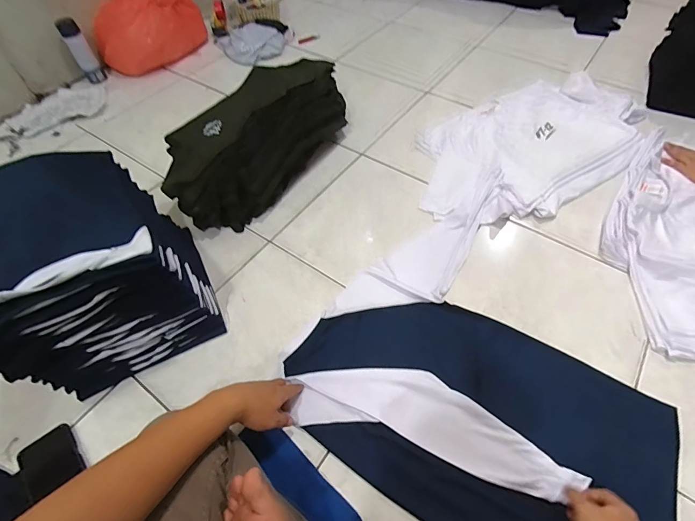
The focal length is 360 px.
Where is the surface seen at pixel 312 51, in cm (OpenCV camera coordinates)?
(-15.6, -92.6, 161.6)

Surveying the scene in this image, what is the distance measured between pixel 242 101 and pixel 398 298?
73.3cm

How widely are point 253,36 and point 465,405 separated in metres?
1.598

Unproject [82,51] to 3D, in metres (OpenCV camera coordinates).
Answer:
(-1.127, -0.885, 1.544)

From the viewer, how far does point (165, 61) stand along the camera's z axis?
1.584m

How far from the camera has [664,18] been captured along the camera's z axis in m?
1.577

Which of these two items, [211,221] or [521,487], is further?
[211,221]

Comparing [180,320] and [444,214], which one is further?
[444,214]

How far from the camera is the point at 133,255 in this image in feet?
1.817

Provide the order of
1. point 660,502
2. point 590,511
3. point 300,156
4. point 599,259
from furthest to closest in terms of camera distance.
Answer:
point 300,156 > point 599,259 > point 660,502 > point 590,511

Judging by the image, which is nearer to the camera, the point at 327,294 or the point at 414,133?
the point at 327,294

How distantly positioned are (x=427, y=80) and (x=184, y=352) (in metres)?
1.251

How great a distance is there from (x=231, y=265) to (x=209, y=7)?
172.7 cm

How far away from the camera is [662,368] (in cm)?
71.4

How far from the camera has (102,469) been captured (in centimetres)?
39.1

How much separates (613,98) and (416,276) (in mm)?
1001

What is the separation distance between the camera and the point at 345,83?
1.337 meters

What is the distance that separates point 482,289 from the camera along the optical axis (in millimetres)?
825

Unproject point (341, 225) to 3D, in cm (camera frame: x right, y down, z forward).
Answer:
(-1.5, -8.9, 91.9)

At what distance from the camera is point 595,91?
1.228 meters

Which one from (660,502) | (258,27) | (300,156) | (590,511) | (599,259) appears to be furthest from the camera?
(258,27)

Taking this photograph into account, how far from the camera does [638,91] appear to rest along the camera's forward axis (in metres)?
1.309

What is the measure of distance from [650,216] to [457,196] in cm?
47.8
